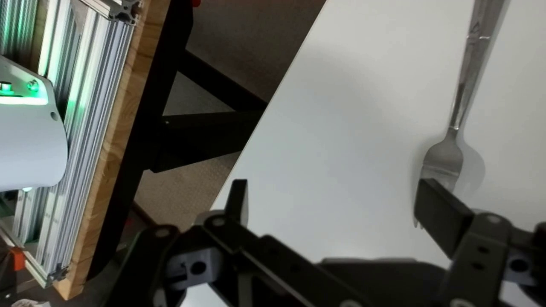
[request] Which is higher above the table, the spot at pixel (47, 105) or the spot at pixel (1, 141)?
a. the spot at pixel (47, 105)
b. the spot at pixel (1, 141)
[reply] b. the spot at pixel (1, 141)
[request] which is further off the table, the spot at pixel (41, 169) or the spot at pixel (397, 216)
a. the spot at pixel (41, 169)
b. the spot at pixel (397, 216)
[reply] a. the spot at pixel (41, 169)
